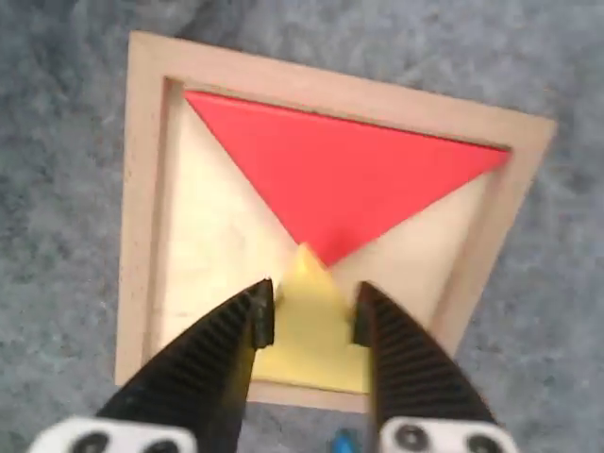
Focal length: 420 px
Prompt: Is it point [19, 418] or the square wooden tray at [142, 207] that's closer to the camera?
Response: the square wooden tray at [142, 207]

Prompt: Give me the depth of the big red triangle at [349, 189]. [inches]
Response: 5.1 inches

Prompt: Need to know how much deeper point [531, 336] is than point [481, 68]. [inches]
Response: 1.7 inches

